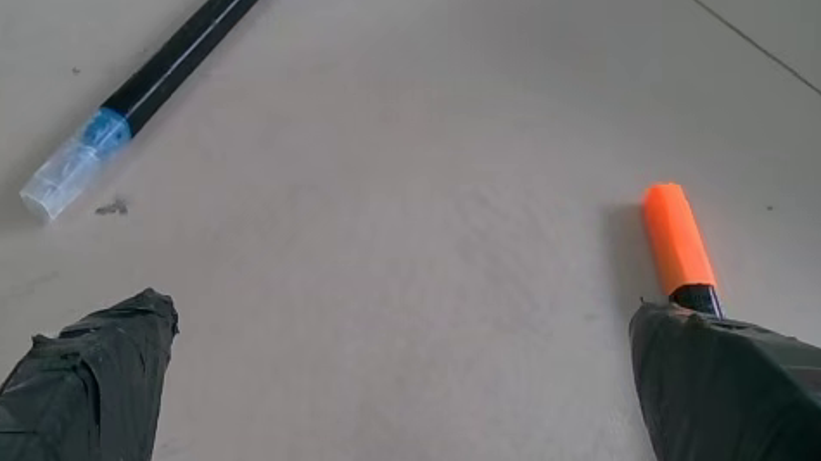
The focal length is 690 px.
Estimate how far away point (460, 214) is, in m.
0.18
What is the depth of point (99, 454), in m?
0.07
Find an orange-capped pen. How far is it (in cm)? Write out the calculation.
Pixel: (678, 244)
Endpoints: (656, 259), (704, 247)
Apparent span = sqrt((704 - 656)**2 + (259 - 247)**2) = 49 px
Physical span ~ 1.2 cm
Depth = focal length * physical span / apparent span = 690 * 1.2 / 49 = 16.9 cm
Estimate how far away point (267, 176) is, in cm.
18.2
